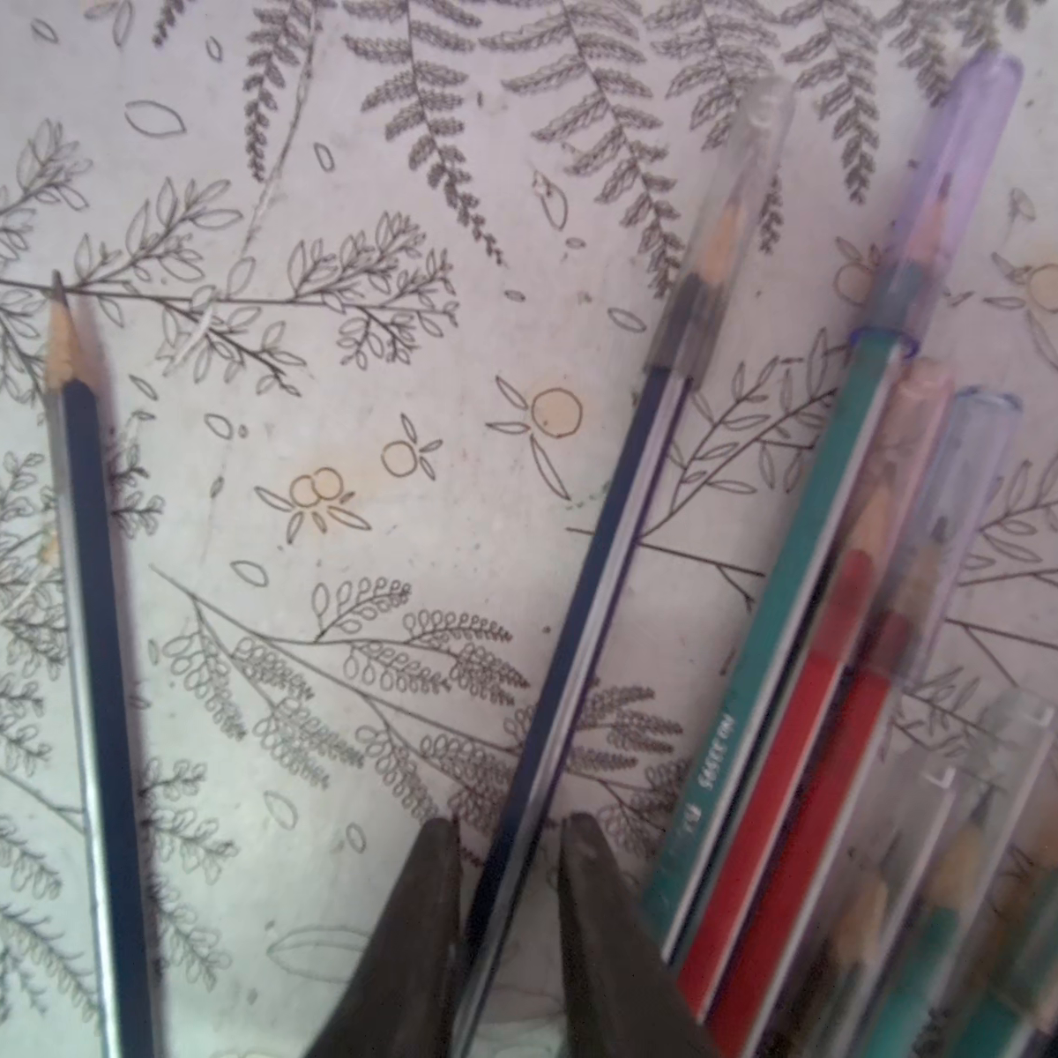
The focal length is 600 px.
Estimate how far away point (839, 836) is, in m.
0.094
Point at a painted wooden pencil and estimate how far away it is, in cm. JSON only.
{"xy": [73, 409], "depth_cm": 9.6}
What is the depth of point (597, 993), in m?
0.065
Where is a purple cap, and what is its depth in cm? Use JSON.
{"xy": [961, 141], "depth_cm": 10.4}
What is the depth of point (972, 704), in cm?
10.1
